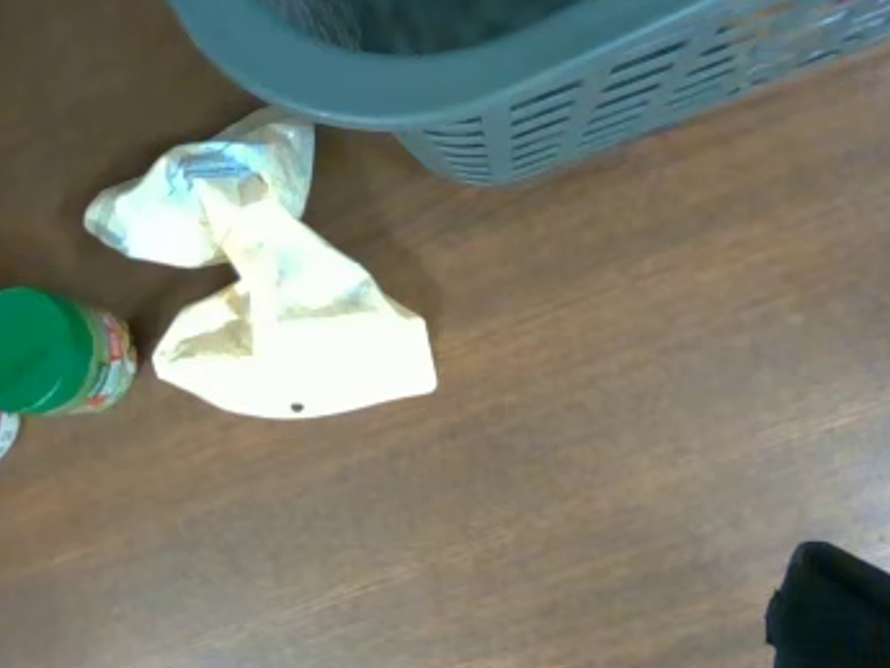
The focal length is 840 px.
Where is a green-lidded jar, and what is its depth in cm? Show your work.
Position in the image: (47, 357)
Edges: (32, 414), (61, 298)
Size in pixels = sqrt((61 - 32)**2 + (414 - 298)**2) = 120 px
Physical size ~ 6.1 cm
Distance from the camera = focal length * physical size / size in pixels = 840 * 6.1 / 120 = 42.7 cm
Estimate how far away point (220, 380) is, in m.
0.454
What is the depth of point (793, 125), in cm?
44.6
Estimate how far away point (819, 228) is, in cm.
43.7
